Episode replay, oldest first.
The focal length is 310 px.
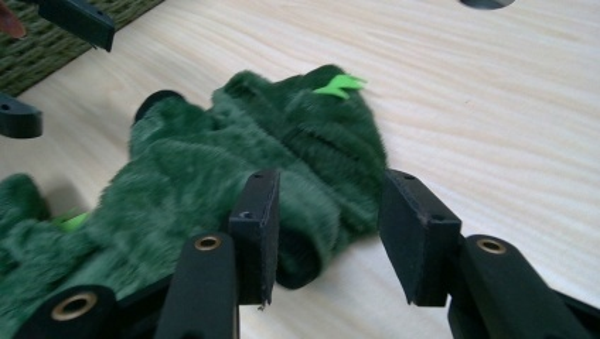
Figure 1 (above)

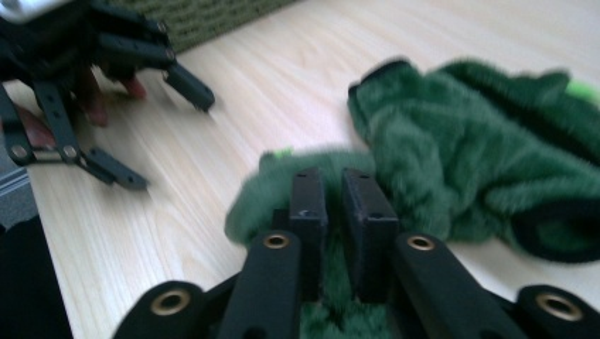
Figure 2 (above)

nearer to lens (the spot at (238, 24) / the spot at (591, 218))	spot at (591, 218)
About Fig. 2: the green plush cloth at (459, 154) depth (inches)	6
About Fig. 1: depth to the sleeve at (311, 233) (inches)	5
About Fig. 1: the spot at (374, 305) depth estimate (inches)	6
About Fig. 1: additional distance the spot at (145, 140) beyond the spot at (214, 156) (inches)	2
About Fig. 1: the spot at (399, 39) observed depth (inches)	10
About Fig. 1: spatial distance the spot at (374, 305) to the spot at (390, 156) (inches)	4
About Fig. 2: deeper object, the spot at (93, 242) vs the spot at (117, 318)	spot at (93, 242)
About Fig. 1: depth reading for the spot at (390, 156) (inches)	8
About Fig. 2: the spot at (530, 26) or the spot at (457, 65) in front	spot at (457, 65)
